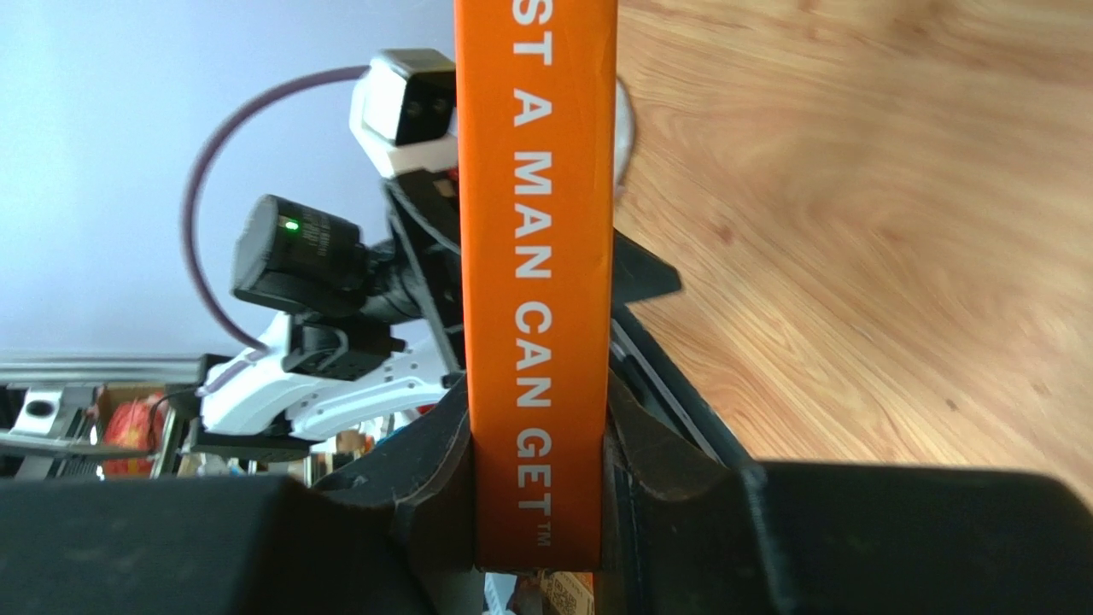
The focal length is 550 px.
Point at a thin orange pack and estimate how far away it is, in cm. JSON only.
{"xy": [533, 43], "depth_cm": 8.5}
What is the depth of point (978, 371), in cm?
25.8
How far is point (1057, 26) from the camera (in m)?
0.24
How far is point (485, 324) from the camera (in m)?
0.10
